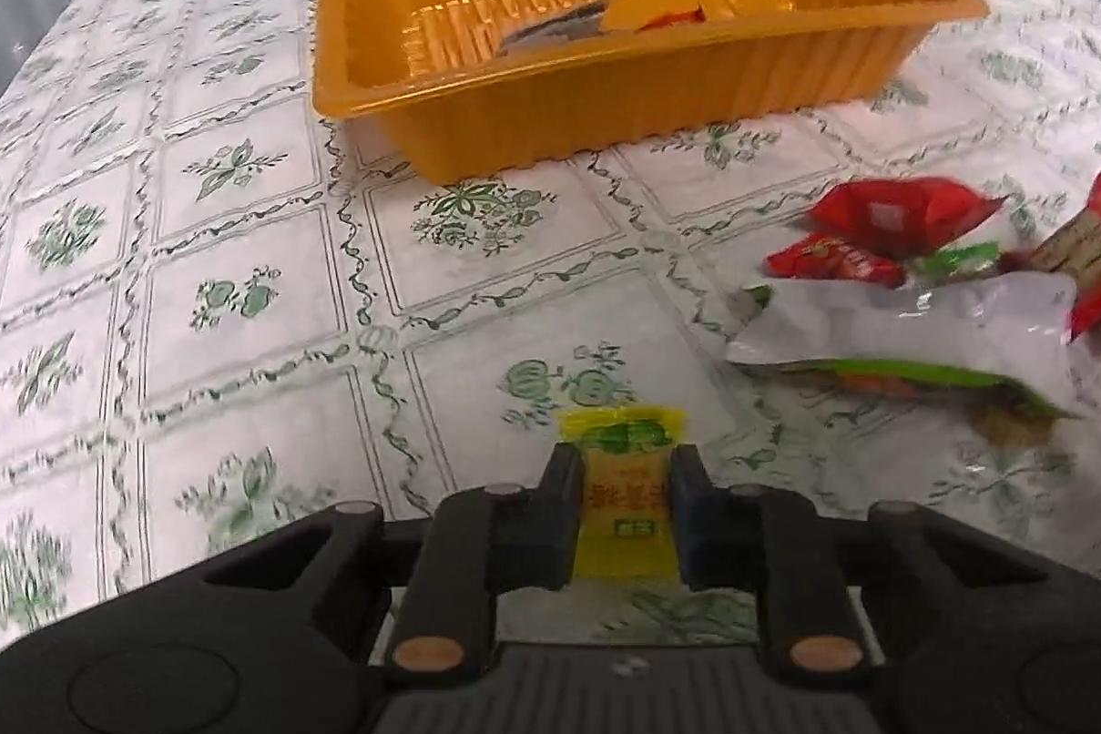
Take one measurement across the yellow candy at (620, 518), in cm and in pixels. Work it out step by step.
True size: about 4.0 cm
Edge pixels: (619, 581), (622, 407)
Size in the image = sqrt((622 - 619)^2 + (581 - 407)^2) = 174 px
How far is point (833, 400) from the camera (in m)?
0.193
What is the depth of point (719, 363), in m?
0.203
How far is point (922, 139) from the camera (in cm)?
27.9
